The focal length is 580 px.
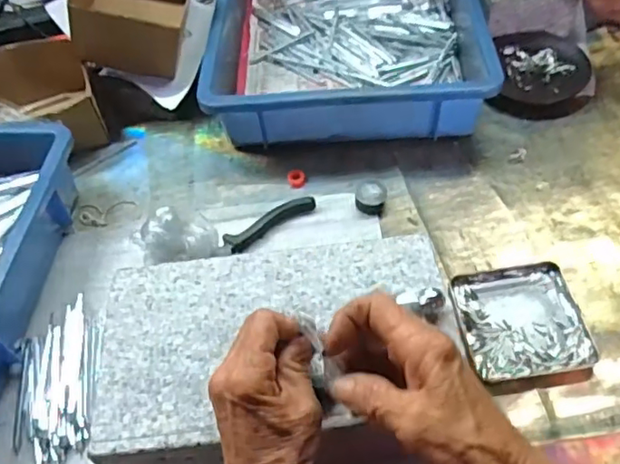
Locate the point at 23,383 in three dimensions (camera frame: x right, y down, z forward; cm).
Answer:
(-23.3, 12.3, 47.3)

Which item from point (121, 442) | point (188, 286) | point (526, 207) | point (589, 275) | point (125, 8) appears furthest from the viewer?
point (125, 8)

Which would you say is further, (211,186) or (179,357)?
(211,186)

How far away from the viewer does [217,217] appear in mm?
563

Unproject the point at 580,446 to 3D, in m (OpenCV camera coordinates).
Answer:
(0.197, 0.156, 0.424)

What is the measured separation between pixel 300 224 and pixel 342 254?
0.124 metres

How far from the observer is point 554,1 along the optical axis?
68.3 centimetres

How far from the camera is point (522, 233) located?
53.6cm

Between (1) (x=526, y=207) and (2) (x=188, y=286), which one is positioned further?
(1) (x=526, y=207)

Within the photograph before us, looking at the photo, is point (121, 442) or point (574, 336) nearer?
point (121, 442)

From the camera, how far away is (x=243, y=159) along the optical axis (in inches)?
24.61

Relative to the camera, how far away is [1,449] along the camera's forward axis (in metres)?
0.448

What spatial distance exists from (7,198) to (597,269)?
0.553 meters

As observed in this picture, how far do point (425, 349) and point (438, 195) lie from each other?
0.307 m

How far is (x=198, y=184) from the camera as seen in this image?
0.606m

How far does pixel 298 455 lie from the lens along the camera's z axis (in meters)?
0.310

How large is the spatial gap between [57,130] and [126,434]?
1.053 ft

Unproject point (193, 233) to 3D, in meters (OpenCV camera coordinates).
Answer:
(-0.102, 0.001, 0.509)

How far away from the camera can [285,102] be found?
57.4 centimetres

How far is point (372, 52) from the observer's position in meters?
0.693

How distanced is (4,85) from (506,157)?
0.606m

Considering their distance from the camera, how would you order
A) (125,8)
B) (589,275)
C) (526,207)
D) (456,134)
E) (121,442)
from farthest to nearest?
1. (125,8)
2. (456,134)
3. (526,207)
4. (589,275)
5. (121,442)

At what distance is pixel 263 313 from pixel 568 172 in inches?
15.59
